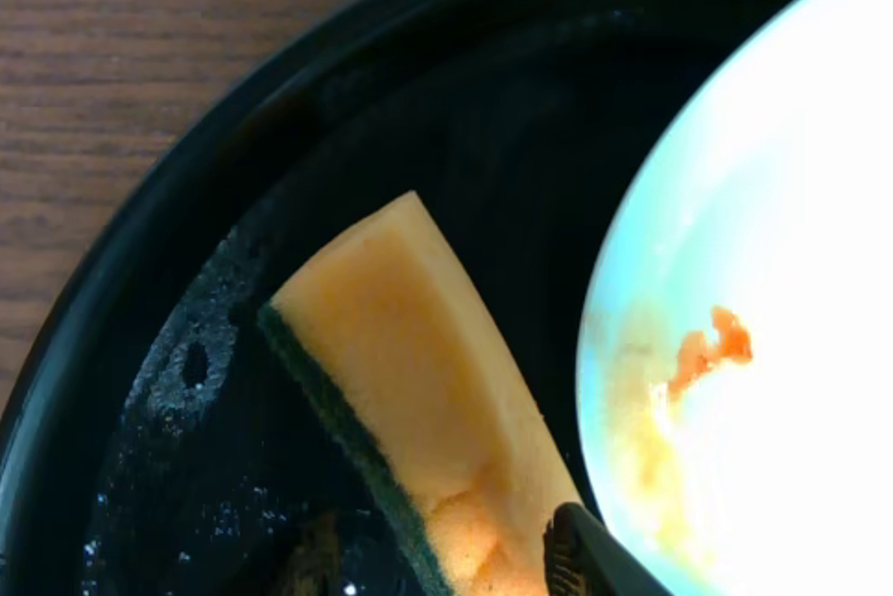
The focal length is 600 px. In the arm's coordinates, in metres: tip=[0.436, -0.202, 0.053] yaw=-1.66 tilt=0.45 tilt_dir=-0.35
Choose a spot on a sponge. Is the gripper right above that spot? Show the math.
Sponge: pixel (480, 451)
Going straight down, the gripper lands at: (411, 458)
Gap right in the image ≈ 0.010 m
Gap up in the image ≈ 0.008 m
Image right, in the arm's axes = (cos(yaw), sin(yaw)) = (cos(-1.66), sin(-1.66)) = (-0.089, -0.996)
Image up, in the arm's axes = (-sin(yaw), cos(yaw)) = (0.996, -0.089)
Move = gap right × image right + gap up × image up = 0.010 × (-0.089, -0.996) + 0.008 × (0.996, -0.089) = (0.007, -0.011) m
Goal = tip + move = (0.436, -0.202) + (0.007, -0.011) = (0.443, -0.213) m
Distance to move = √(0.007² + (-0.011)²) = 0.013 m
Lined up (within 0.02 m)? 0.013 < 0.02, so yes
